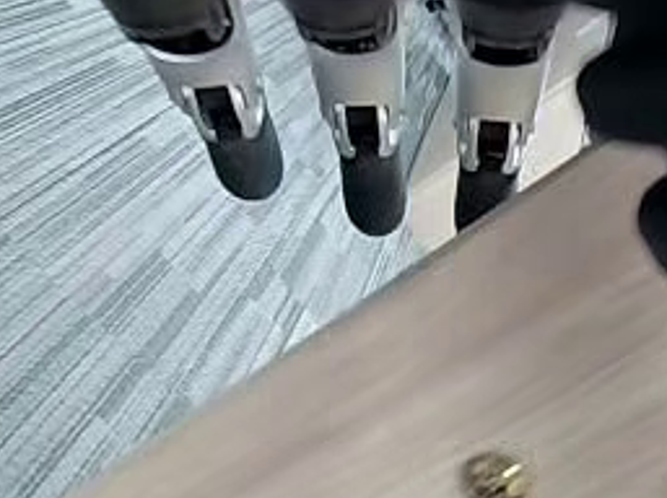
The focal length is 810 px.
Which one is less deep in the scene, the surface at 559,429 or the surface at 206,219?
The surface at 559,429
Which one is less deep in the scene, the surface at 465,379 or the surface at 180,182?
The surface at 465,379
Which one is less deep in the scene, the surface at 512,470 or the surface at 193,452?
The surface at 512,470
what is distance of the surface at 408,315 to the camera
121 millimetres
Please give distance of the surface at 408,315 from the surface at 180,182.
1490 millimetres
